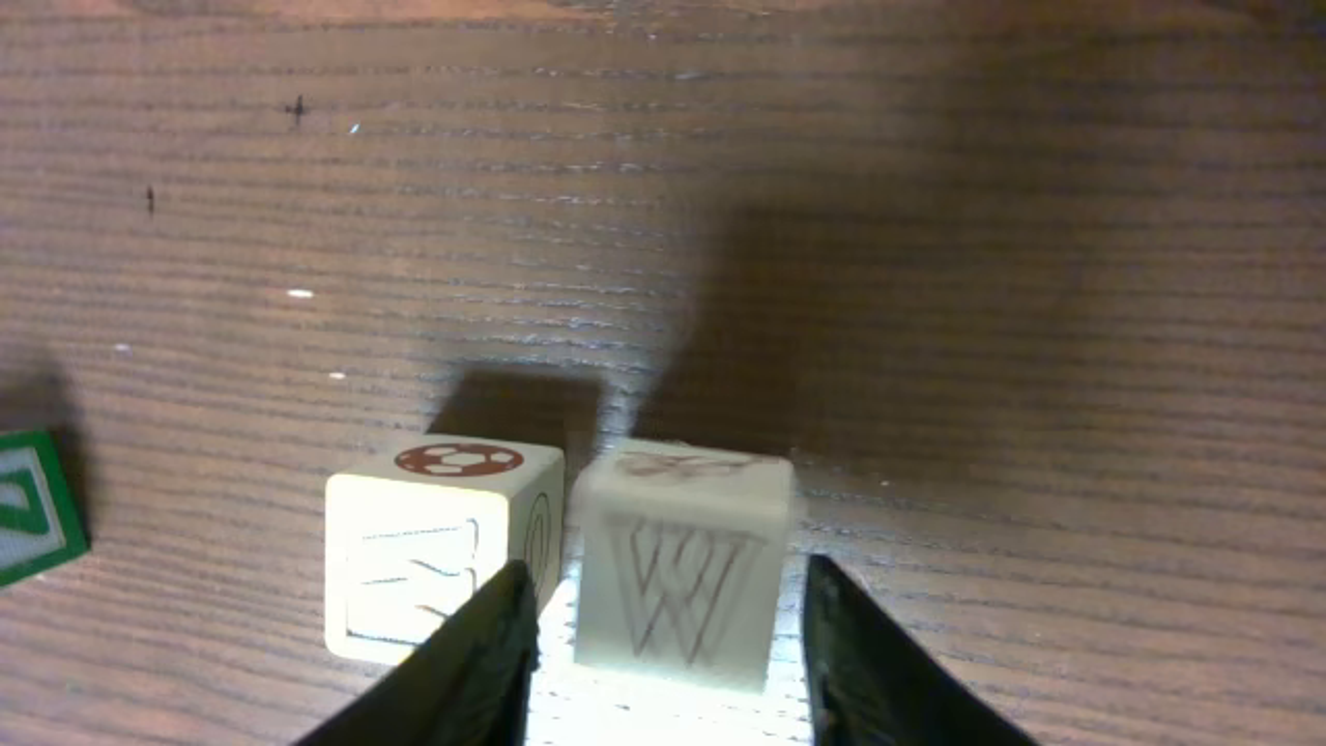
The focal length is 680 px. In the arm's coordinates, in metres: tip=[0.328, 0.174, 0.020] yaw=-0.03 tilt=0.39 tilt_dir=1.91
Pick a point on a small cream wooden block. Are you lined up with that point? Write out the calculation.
Small cream wooden block: pixel (444, 508)
Where the gripper would land: (655, 617)
Gap right in the picture ≈ -0.032 m
Gap up in the picture ≈ 0.014 m
Picture right, in the arm's axes = (cos(yaw), sin(yaw)) = (cos(-0.03), sin(-0.03)) = (1.000, -0.030)
Picture up, in the arm's axes = (-sin(yaw), cos(yaw)) = (0.030, 1.000)
Move = gap right · picture right + gap up · picture up = -0.032 · (1.000, -0.030) + 0.014 · (0.030, 1.000) = (-0.032, 0.015) m
New position = tip + move = (0.328, 0.174) + (-0.032, 0.015) = (0.296, 0.189) m
Length of the move = √((-0.032)² + 0.015²) = 0.035 m
Lined up (within 0.02 m)? 0.035 ≥ 0.02, so no
